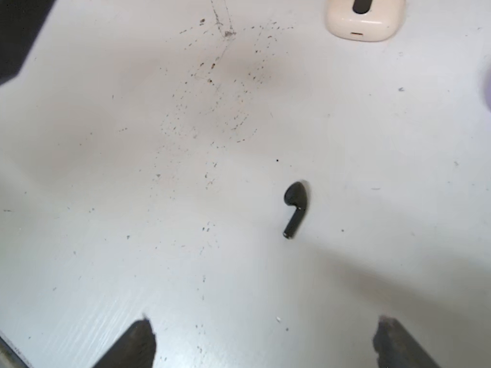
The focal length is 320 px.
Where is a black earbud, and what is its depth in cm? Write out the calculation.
Location: (296, 194)
Edge pixels: (295, 232), (296, 182)
Size in the image = sqrt((296 - 295)^2 + (232 - 182)^2) = 50 px
Physical size: about 2.9 cm
Depth = focal length * physical size / size in the image = 320 * 2.9 / 50 = 18.6 cm
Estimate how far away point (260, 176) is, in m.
0.220
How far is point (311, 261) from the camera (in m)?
0.193
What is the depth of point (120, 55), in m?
0.298
